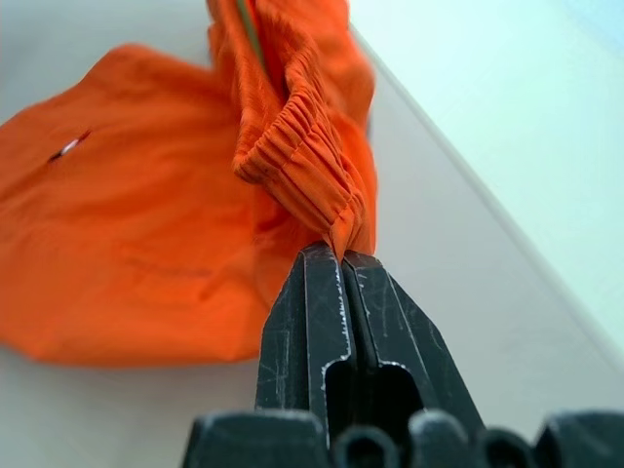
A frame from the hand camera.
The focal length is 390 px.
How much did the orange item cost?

Can't tell from the photo.

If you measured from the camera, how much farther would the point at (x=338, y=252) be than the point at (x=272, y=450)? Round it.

3 centimetres.

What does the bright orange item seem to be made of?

It seems to be made of soft fabric.

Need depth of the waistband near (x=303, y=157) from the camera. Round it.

9 centimetres.

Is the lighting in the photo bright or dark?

Bright

